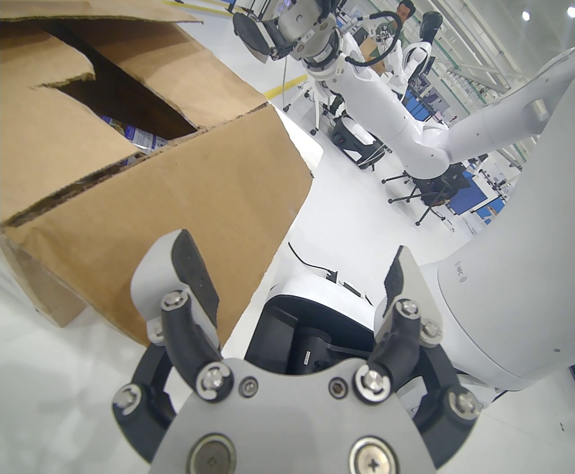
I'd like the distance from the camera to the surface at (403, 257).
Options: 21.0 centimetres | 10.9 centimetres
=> 10.9 centimetres
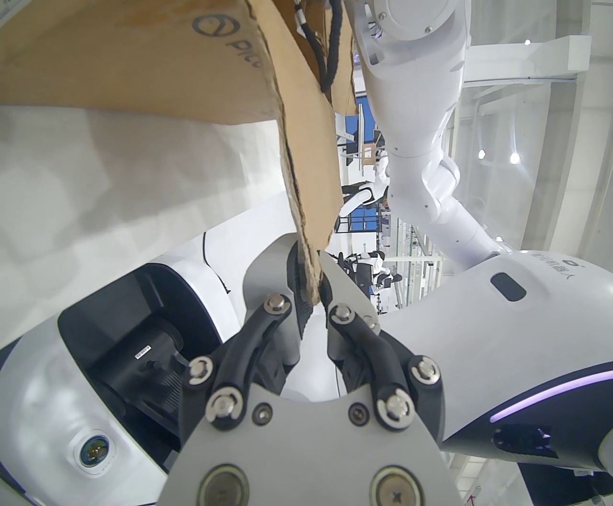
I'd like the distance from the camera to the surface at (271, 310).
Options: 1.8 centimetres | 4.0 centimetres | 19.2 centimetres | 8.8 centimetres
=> 8.8 centimetres
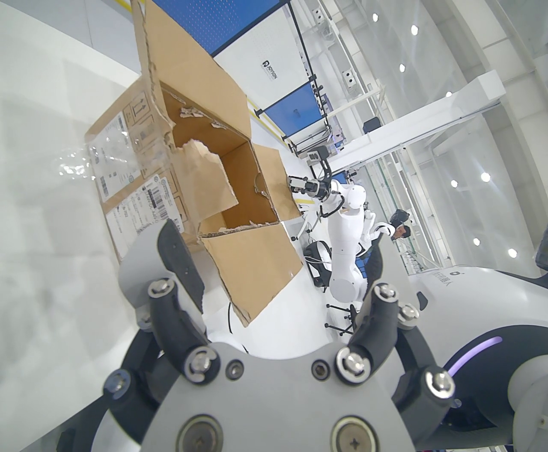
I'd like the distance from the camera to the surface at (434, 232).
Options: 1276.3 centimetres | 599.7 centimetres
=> 599.7 centimetres
